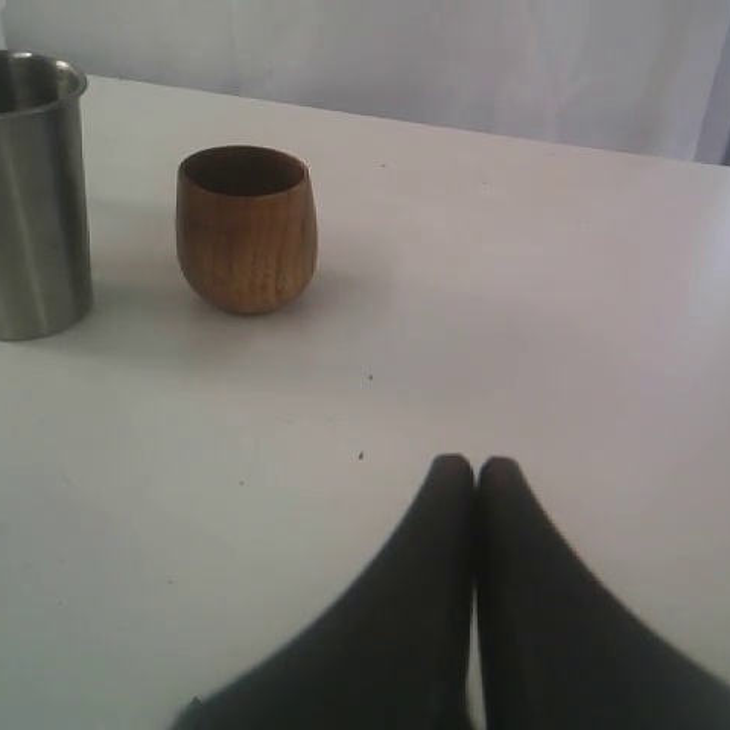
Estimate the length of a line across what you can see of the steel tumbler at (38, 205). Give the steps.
Actual size: about 14.5 cm
Edges: (38, 55), (38, 336)
Size in the image = 336 - 55 = 281 px
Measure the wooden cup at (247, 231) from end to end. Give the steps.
Actual size: about 10.6 cm
Edges: (247, 146), (247, 314)
Size in the image = 314 - 146 = 168 px
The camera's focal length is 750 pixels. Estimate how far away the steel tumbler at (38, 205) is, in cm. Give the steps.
Distance from the camera = focal length * actual size / size in the image = 750 * 14.5 / 281 = 38.7 cm
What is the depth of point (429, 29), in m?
0.735
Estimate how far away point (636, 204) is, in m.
0.666
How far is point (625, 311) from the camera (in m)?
0.516
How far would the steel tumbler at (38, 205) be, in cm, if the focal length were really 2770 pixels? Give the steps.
Distance from the camera = focal length * actual size / size in the image = 2770 * 14.5 / 281 = 142.9 cm
